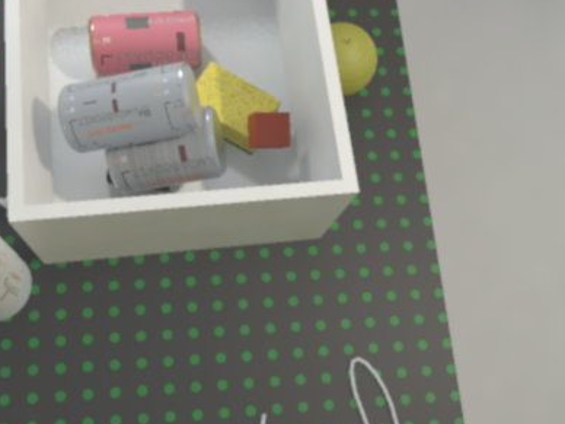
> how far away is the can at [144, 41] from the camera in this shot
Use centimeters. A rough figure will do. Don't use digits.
Seventy-four centimetres.
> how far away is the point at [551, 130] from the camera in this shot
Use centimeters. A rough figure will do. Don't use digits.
One hundred fifty-eight centimetres.
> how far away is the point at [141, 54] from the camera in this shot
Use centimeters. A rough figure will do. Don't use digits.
Seventy-four centimetres.
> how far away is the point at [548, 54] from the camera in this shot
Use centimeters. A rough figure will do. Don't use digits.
One hundred sixty-three centimetres.
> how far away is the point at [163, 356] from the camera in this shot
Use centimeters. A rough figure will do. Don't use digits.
Seventy-one centimetres.
